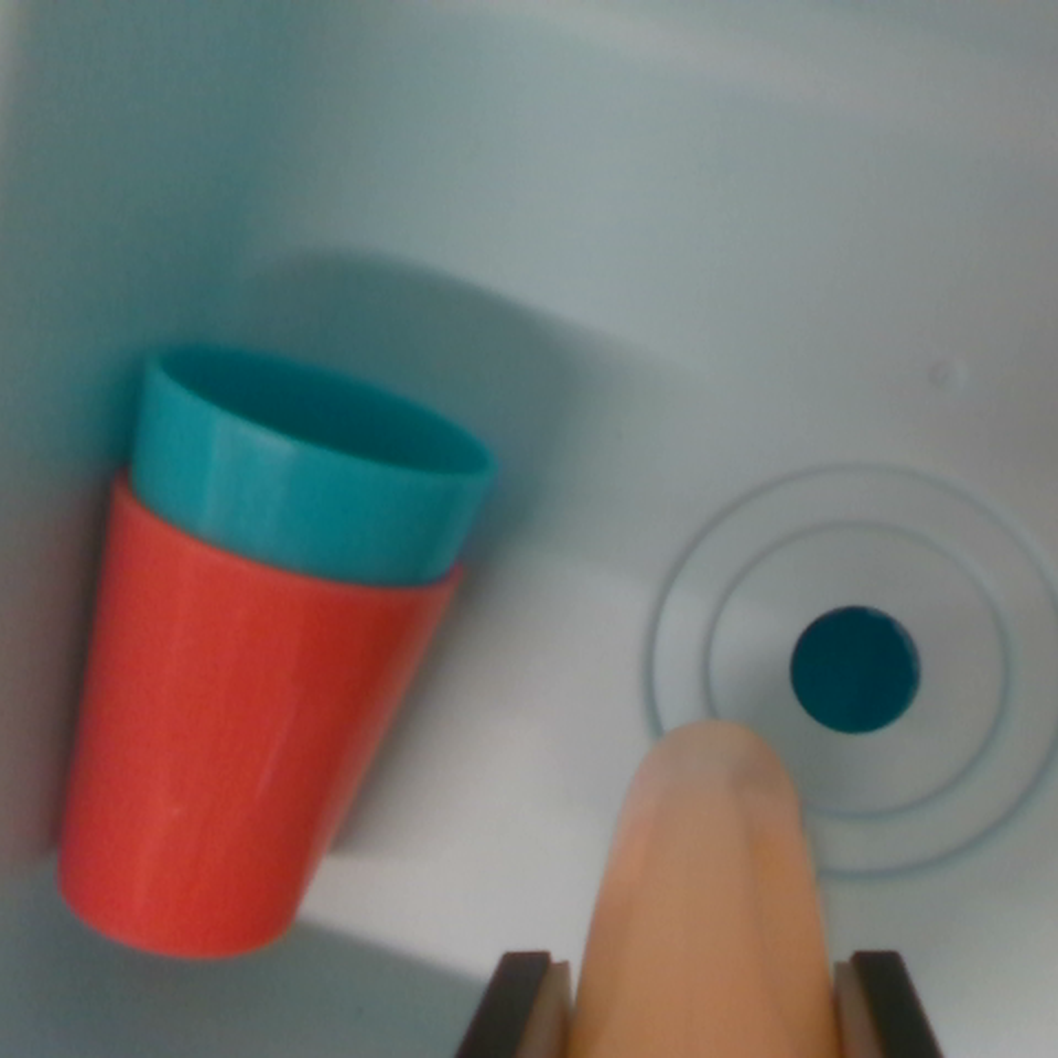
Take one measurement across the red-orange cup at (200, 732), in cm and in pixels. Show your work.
Physical span ≈ 3.4 cm
Edges: (82, 701), (363, 776)
Span in the image = √((363 - 82)² + (776 - 701)²) = 291 px
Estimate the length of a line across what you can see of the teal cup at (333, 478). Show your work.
Physical span ≈ 3.9 cm
Edges: (139, 417), (471, 522)
Span in the image = √((471 - 139)² + (522 - 417)²) = 348 px
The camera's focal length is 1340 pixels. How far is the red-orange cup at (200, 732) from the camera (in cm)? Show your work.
Distance = focal length · physical span / span in the image = 1340 · 3.4 / 291 = 15.7 cm
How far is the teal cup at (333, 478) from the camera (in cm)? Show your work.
Distance = focal length · physical span / span in the image = 1340 · 3.9 / 348 = 15.0 cm
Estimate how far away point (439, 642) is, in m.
0.191
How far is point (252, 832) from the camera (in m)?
0.164
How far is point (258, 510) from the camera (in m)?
0.148
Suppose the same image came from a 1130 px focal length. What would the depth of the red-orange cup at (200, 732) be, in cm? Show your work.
Distance = focal length · physical span / span in the image = 1130 · 3.4 / 291 = 13.2 cm
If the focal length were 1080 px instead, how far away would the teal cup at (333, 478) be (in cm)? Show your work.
Distance = focal length · physical span / span in the image = 1080 · 3.9 / 348 = 12.1 cm
